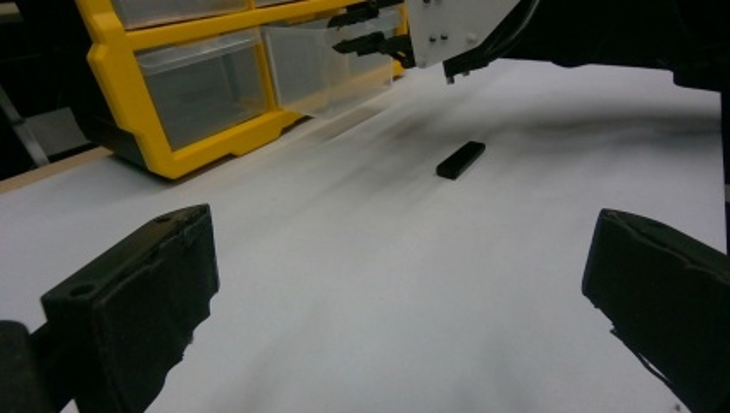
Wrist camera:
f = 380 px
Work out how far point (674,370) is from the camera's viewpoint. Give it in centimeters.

I'd estimate 7 centimeters.

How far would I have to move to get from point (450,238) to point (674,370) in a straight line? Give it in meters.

About 0.17 meters.

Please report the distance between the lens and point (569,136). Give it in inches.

Approximately 14 inches.

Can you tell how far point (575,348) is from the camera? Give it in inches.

Roughly 7 inches from the viewpoint.

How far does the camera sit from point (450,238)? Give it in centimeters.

24 centimeters from the camera.

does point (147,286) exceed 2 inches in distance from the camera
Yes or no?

Yes.

